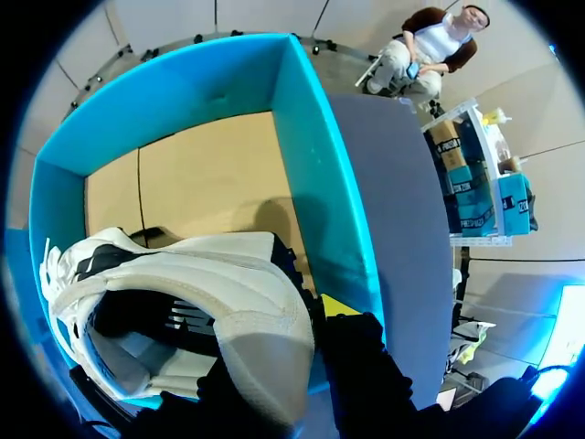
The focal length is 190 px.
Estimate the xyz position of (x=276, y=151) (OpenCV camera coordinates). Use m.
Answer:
(-0.039, -0.098, 0.242)

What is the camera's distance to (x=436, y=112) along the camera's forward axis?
1.43 meters

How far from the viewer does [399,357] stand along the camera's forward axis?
28.7 cm

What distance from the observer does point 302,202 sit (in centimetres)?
20.9

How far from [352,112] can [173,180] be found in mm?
301

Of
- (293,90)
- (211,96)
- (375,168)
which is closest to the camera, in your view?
(293,90)

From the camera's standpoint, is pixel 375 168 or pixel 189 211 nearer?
pixel 189 211

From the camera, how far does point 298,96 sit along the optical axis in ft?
0.46

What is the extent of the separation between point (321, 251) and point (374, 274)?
7.7cm

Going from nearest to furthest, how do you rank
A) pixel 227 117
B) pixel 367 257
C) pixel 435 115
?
pixel 367 257 → pixel 227 117 → pixel 435 115

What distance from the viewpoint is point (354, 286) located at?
0.14 metres

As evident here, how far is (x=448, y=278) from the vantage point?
0.33 metres

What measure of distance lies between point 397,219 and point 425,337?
27.6 centimetres

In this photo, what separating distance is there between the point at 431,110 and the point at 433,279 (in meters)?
2.07

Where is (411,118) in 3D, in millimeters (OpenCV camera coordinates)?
(233, -234, 329)

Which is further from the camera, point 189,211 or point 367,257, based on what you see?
point 189,211

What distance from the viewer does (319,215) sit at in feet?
0.56

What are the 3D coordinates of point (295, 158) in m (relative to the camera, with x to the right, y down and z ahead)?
(-0.010, -0.069, 0.192)

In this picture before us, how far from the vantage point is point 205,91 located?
154mm

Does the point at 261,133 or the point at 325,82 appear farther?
the point at 325,82

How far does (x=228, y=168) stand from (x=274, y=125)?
0.292 feet

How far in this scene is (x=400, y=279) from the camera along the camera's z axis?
29.0 cm
